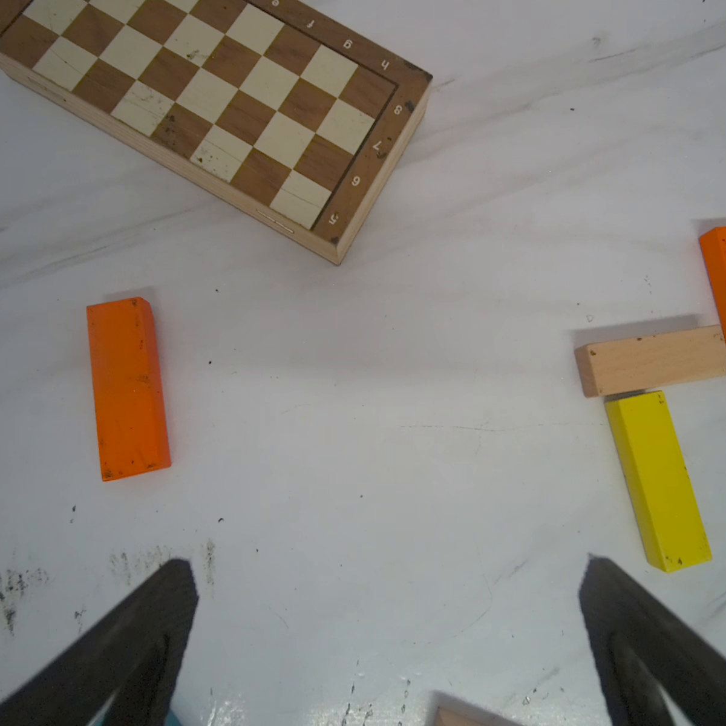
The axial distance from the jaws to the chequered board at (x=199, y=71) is 217 mm.
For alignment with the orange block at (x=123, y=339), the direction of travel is left.
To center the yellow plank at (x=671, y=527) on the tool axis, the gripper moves 154 mm right and 93 mm down.
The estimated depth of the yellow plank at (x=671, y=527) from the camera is 224 mm.
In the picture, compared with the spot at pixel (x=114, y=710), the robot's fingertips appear higher.
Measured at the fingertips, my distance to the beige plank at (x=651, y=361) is 218 mm.
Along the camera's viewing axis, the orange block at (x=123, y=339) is 219 mm out.
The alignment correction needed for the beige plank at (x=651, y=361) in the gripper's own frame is 155 mm right and 25 mm down.
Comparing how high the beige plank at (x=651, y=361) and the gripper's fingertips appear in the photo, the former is higher.
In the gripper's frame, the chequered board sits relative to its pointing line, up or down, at 118 mm up.
